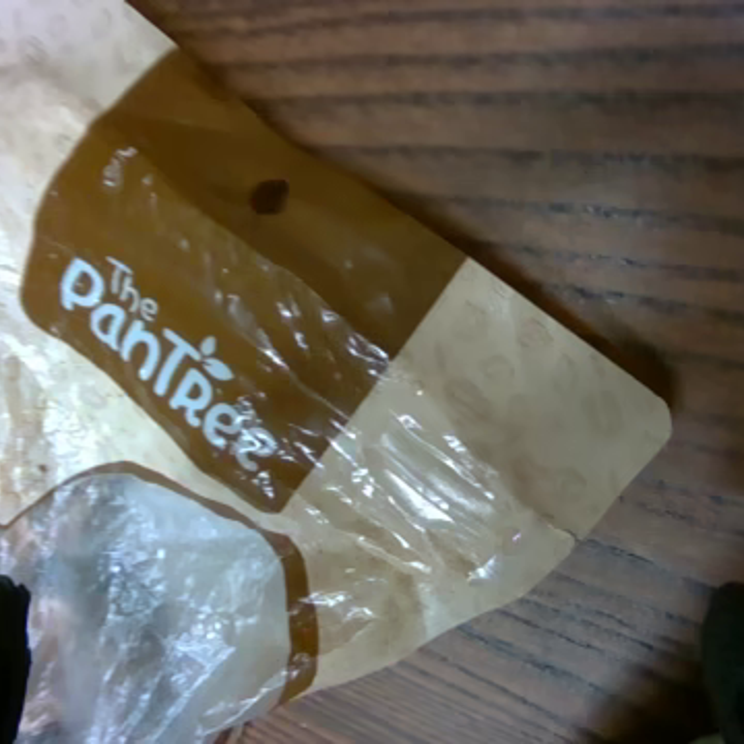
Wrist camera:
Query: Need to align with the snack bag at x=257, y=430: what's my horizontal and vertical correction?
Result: 2.3 cm to the left and 1.1 cm up, roughly.
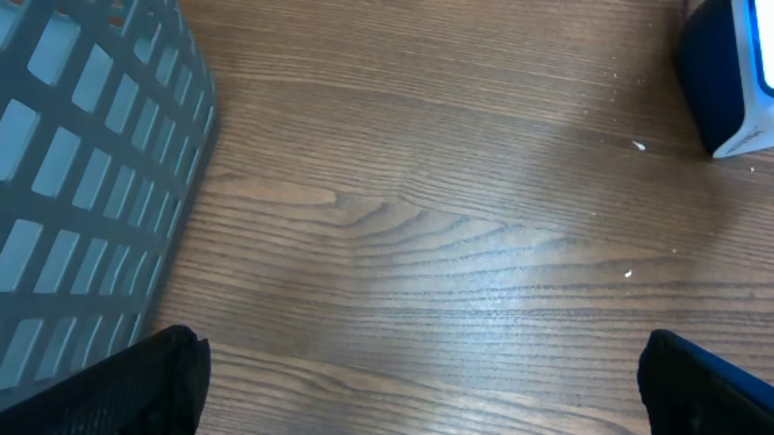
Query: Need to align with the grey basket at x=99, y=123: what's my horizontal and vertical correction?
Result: 13.3 cm to the left and 1.9 cm up, roughly.
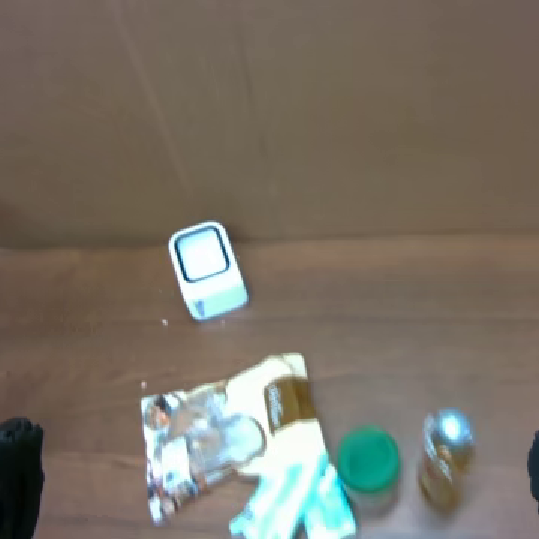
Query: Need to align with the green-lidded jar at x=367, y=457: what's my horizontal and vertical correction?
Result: 6.9 cm to the right and 31.4 cm down, roughly.
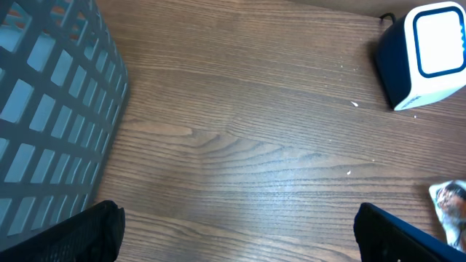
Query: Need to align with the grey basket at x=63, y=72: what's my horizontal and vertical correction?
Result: 13.0 cm to the left and 3.4 cm up, roughly.
